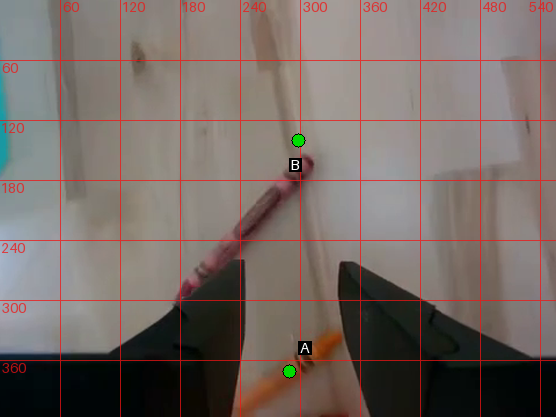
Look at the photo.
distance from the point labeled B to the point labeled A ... 10.6 cm
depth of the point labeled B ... 17.9 cm
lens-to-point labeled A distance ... 16.9 cm
